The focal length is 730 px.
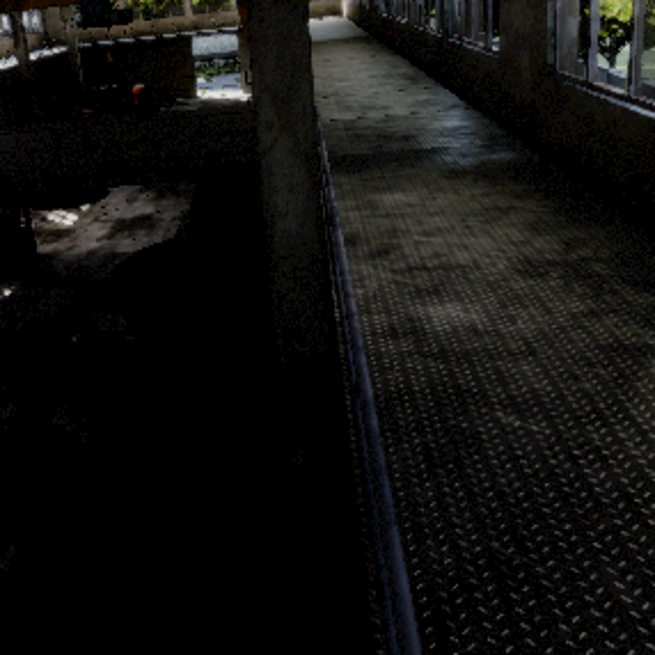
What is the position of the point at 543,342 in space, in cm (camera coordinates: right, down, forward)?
(124, 4, 479)

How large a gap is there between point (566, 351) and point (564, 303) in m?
0.68

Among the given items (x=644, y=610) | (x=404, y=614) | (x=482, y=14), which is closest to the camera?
(x=404, y=614)

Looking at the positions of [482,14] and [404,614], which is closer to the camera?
[404,614]

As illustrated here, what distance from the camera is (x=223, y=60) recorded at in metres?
63.5

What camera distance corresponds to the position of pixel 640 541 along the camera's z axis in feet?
10.9

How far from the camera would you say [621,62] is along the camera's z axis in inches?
1759

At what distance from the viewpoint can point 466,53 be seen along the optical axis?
38.9ft

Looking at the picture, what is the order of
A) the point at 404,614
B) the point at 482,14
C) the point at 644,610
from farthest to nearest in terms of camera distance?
1. the point at 482,14
2. the point at 644,610
3. the point at 404,614

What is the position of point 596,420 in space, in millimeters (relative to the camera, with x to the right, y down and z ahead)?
(1264, 405, 4060)

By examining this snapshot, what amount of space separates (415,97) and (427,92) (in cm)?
47

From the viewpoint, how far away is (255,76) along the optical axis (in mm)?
5430

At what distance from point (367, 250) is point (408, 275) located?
636mm

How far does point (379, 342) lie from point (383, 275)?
1086 millimetres

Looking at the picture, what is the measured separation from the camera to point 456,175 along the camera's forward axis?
8275 mm

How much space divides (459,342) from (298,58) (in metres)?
2.39

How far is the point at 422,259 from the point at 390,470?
2695mm

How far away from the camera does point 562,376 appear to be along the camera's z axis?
4434 mm

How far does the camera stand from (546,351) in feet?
15.4

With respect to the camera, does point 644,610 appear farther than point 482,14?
No

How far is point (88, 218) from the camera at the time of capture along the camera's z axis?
21344 millimetres

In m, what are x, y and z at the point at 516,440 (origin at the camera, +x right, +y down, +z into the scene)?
(0.86, 0.50, 3.91)

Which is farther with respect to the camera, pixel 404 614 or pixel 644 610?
pixel 644 610
